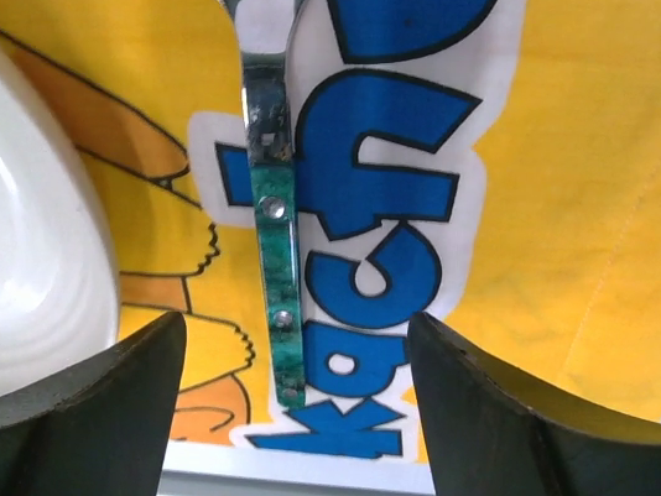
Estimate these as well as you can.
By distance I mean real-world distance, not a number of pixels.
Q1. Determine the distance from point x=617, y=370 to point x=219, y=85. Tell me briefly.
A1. The 3D distance between point x=617, y=370 and point x=219, y=85 comes to 16.8 cm.

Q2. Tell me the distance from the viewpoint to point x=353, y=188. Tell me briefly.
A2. The z-distance from the camera to point x=353, y=188 is 13.9 cm.

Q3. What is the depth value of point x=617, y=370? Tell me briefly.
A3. The camera is separated from point x=617, y=370 by 17.9 cm.

